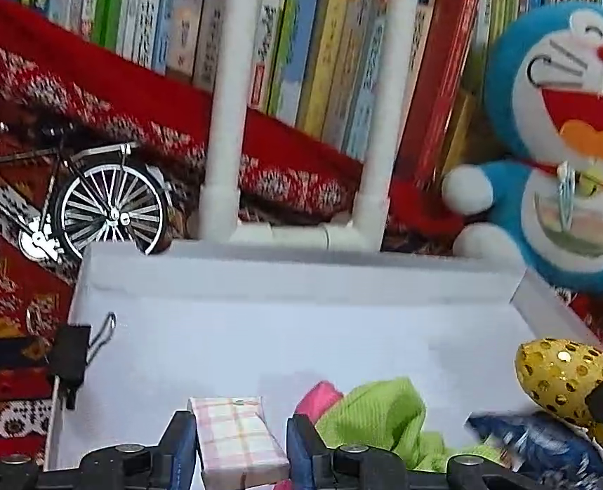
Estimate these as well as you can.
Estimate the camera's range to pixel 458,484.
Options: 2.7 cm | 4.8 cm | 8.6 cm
8.6 cm
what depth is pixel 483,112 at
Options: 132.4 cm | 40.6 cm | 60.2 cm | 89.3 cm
40.6 cm
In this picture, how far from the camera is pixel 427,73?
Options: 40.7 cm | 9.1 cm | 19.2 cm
40.7 cm
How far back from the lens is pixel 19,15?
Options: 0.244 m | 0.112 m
0.244 m
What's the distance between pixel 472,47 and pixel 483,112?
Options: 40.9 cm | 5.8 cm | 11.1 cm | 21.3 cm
5.8 cm
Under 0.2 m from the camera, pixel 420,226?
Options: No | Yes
No
